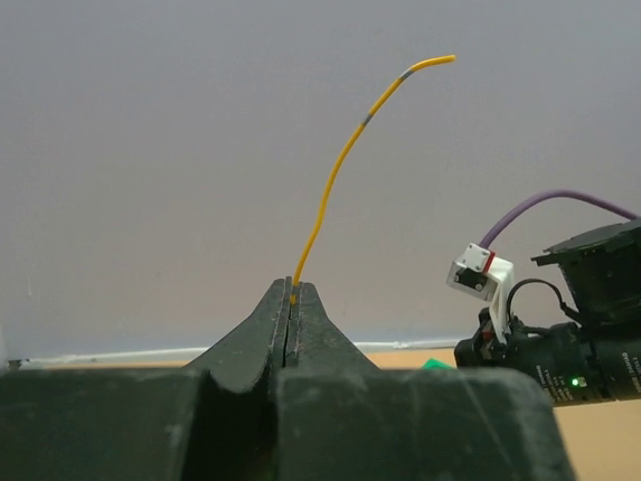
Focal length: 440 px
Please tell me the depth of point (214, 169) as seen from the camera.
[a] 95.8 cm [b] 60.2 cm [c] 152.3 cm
b

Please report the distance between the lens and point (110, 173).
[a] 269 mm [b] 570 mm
b

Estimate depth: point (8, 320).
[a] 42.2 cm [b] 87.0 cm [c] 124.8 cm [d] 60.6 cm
d

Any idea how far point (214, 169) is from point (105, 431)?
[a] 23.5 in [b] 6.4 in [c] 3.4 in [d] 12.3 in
a

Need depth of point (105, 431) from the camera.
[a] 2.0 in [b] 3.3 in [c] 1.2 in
c

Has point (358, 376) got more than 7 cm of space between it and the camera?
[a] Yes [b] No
b

